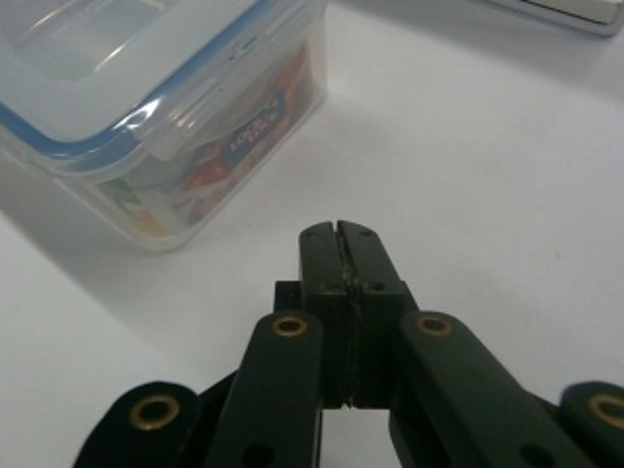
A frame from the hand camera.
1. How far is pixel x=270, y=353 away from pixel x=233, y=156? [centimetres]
11.6
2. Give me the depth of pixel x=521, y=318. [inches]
5.8
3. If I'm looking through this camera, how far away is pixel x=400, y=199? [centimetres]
17.5
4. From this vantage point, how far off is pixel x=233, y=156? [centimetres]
16.8
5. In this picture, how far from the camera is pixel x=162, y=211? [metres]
0.156
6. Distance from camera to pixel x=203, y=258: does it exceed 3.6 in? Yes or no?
Yes
